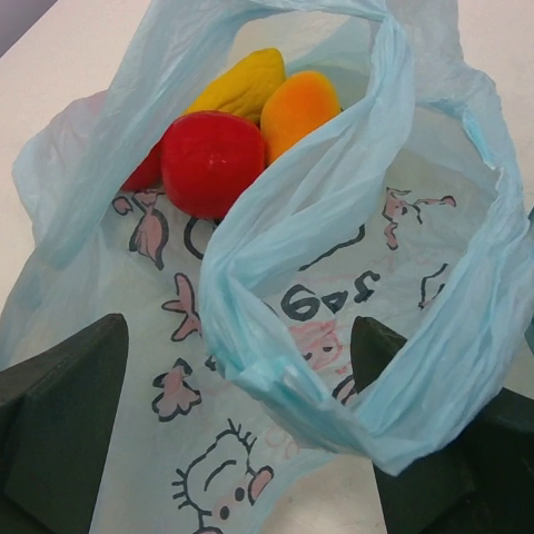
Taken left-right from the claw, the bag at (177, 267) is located 0.048 m left.
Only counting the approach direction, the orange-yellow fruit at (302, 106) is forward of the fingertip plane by 0.235 m.
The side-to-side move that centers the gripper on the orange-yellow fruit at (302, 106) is 0.043 m right.
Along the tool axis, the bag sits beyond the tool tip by 0.143 m.
